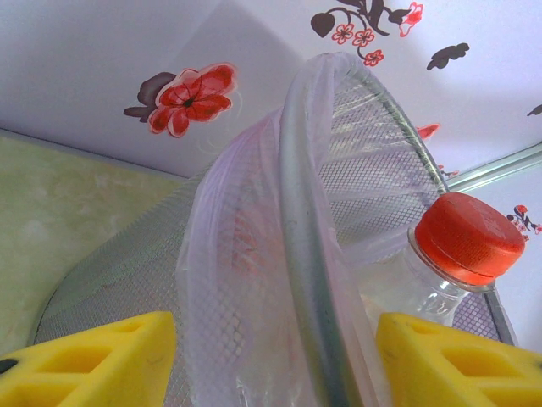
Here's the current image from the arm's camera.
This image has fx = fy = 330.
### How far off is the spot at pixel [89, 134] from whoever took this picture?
~0.344 m.

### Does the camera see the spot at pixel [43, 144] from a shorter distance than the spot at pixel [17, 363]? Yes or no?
No.

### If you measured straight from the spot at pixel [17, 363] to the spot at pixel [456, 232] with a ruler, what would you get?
~0.116 m.

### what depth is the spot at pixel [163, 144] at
~0.388 m.

